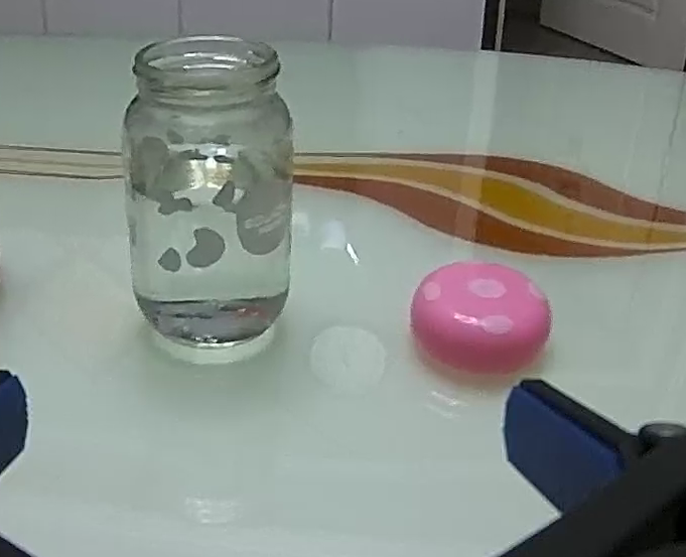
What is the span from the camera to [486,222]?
433 mm

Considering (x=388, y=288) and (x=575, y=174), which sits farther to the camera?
(x=575, y=174)

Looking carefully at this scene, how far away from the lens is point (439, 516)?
0.830 ft

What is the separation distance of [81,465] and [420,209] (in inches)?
10.06

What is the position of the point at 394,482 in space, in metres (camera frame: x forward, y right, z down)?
(0.266, 0.019, 0.074)

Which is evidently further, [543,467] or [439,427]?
[439,427]

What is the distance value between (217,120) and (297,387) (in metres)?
0.113

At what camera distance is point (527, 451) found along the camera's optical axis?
0.411ft

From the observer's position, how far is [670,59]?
221.5 centimetres

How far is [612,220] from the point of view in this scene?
0.447 m

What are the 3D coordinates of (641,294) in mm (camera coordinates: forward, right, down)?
(377, 158, 11)

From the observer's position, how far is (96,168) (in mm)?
461

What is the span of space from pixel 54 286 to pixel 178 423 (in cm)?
11.7

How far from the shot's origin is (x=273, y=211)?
0.938ft

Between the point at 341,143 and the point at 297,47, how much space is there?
9.36 inches

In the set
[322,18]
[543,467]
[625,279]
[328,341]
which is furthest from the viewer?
[322,18]

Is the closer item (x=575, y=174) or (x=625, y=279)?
(x=625, y=279)

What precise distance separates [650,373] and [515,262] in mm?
103

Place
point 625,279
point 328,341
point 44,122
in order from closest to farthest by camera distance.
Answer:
1. point 328,341
2. point 625,279
3. point 44,122

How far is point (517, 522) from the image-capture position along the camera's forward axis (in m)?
0.251

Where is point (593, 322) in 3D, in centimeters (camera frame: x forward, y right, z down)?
(35.5, 12.3, 2.3)

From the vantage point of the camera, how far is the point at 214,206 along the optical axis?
27.1cm

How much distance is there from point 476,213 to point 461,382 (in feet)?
0.506
